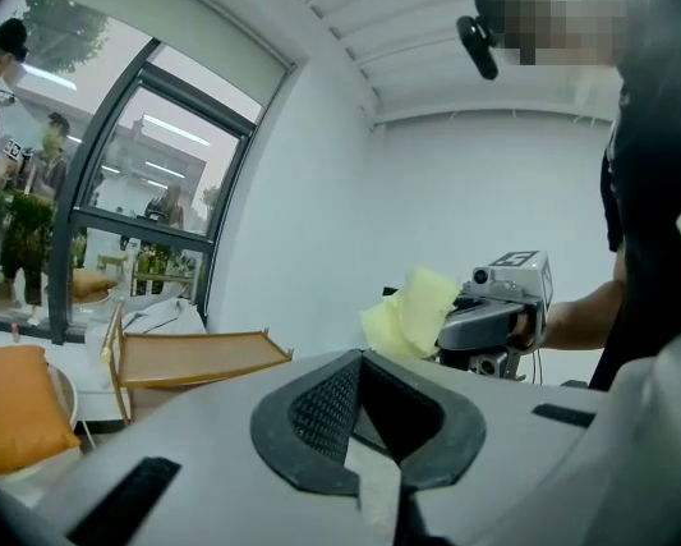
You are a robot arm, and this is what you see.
Input: Work out how far the cloth at (410, 311) is from the camera's viewpoint. Give it in m. Answer in JSON.
Output: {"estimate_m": 0.15}
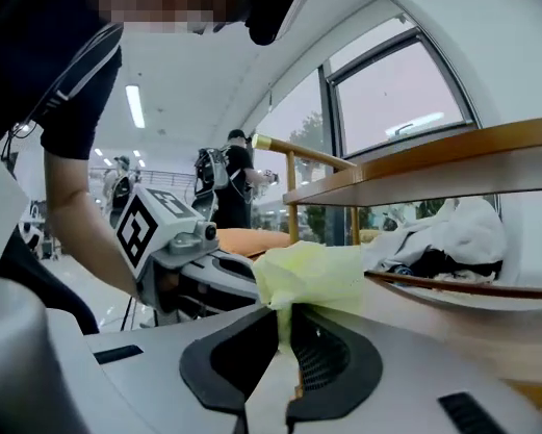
Input: Work out how far the surface at (337, 227) is from the camera's viewpoint. Give it in m. Answer in JSON.
Output: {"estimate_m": 0.99}
